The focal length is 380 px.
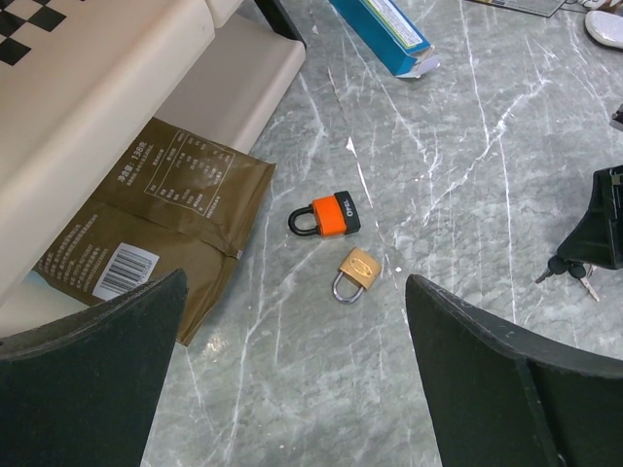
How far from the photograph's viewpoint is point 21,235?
14.4cm

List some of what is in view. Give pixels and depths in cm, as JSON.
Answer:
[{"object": "orange padlock", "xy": [331, 214], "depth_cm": 40.2}, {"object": "brown packet", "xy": [165, 204], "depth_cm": 34.2}, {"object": "brass padlock", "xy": [356, 272], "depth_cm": 39.3}, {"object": "key", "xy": [578, 270], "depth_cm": 45.5}]

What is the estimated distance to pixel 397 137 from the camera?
48.7 cm

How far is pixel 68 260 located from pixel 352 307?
256 mm

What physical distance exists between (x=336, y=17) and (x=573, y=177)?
404 mm

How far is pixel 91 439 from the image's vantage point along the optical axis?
86 millimetres

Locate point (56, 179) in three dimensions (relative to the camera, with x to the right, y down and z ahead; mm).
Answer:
(-102, -23, 152)

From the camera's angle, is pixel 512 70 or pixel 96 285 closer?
pixel 96 285

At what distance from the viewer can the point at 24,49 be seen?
0.170 meters

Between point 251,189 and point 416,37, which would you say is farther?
point 416,37

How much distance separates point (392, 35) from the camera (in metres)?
0.501

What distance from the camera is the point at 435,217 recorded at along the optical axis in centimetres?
45.2

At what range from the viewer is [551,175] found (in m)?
0.514

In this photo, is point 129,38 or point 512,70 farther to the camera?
point 512,70

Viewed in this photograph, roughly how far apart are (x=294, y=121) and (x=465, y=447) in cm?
42.4

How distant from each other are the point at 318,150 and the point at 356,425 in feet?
0.979

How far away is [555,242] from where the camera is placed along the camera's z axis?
47.2 cm

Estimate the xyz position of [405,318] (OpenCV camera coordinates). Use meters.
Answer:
(0.099, 0.086, 0.396)
